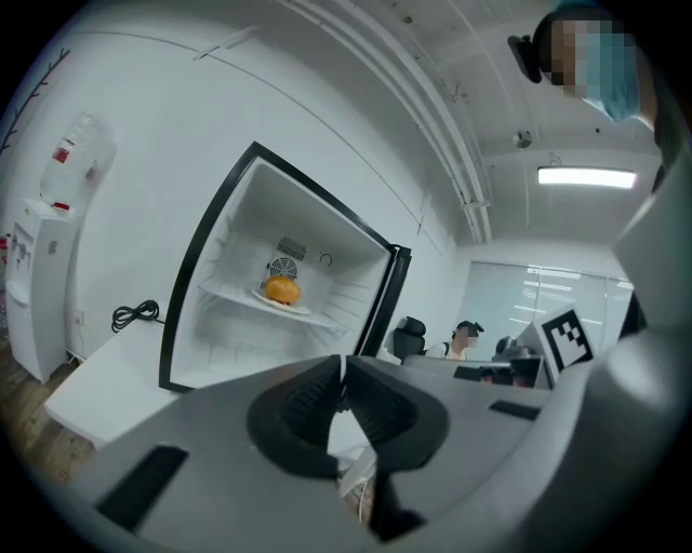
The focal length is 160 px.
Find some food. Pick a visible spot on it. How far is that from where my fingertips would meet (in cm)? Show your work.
Where the fingertips would meet: at (355, 351), depth ≈ 11.0 cm
Food: at (282, 290), depth ≈ 36.2 cm
Ahead = object depth - fingertip depth = 36.2 - 11.0 = 25.2 cm
Right of the fingertips ≈ -15.1 cm
Down from the fingertips ≈ -2.3 cm
Straight-line distance = sqrt(ahead^2 + right^2 + down^2) = sqrt(25.2^2 + (-15.1)^2 + (-2.3)^2) = 29.5 cm
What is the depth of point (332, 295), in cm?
53.7
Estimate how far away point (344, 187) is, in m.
1.07
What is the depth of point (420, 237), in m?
1.71
